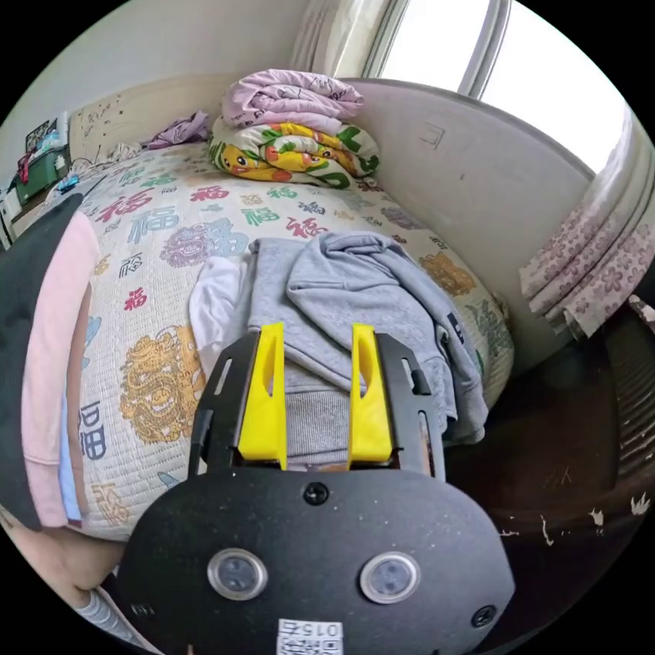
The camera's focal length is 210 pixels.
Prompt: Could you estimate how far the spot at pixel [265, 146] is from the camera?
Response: 82.2 cm

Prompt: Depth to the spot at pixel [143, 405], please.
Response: 29.0 cm

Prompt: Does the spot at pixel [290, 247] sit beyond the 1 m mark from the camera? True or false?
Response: false

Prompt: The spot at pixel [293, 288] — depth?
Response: 38.8 cm

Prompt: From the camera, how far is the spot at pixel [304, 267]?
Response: 42.9 cm

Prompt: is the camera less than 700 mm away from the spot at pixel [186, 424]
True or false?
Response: true

